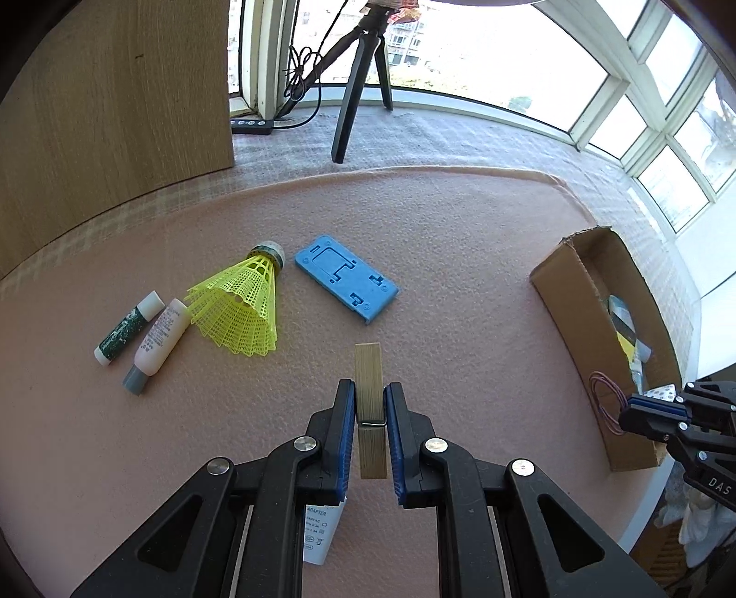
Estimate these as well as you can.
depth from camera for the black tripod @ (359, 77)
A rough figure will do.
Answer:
Somewhere near 239 mm.
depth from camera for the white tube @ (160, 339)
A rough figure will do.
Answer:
Somewhere near 148 mm.
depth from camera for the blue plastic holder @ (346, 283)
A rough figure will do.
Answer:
Somewhere near 208 mm.
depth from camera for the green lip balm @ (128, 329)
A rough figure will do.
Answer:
Somewhere near 148 mm.
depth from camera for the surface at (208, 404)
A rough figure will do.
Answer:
Somewhere near 153 mm.
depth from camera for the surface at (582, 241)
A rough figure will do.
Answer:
Somewhere near 253 mm.
